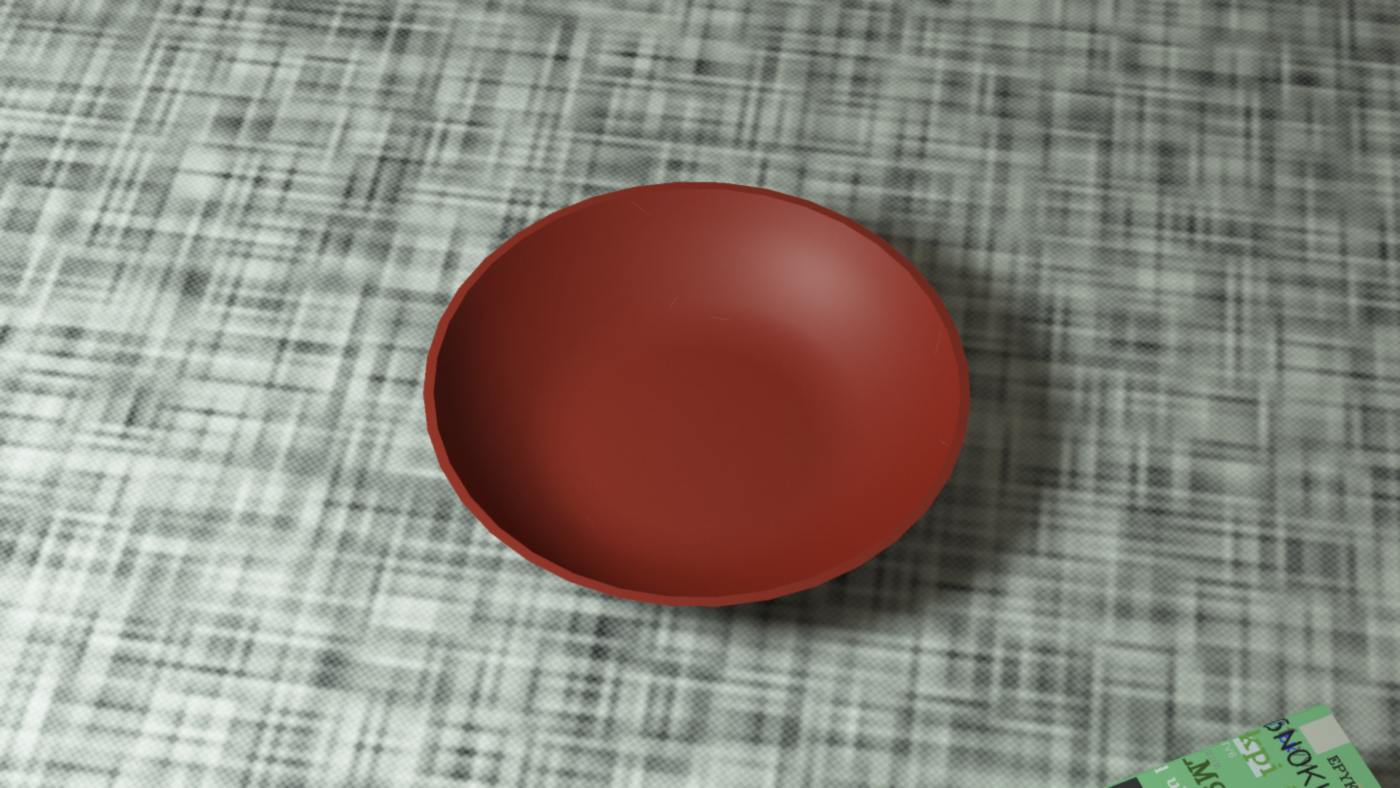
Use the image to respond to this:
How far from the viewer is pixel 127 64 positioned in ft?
2.767

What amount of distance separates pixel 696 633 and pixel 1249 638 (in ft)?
0.516

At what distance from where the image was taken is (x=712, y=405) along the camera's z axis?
747mm

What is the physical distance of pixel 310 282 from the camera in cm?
78.2

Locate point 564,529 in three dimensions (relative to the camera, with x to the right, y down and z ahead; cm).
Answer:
(-3.9, 3.9, 71.1)

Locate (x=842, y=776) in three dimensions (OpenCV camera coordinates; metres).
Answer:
(0.039, 0.104, 0.671)

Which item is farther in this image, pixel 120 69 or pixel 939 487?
pixel 120 69

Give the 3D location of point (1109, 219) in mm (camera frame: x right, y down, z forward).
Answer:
(133, -57, 802)

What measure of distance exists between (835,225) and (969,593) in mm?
125

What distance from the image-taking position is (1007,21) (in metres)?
0.860

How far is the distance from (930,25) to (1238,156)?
11.7cm

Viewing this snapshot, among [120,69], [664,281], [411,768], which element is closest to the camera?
[411,768]

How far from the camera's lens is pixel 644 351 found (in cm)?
76.0

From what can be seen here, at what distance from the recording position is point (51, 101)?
83.2cm

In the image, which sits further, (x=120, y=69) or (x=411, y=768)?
(x=120, y=69)

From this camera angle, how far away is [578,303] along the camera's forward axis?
76.1 centimetres

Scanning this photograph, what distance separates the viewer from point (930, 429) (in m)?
0.719

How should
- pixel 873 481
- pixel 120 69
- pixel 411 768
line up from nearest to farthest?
pixel 411 768, pixel 873 481, pixel 120 69

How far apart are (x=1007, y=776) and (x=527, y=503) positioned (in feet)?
0.518

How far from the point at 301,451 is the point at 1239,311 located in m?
0.295

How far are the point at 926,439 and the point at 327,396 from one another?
18.4cm

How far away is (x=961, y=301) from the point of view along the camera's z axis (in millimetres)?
779
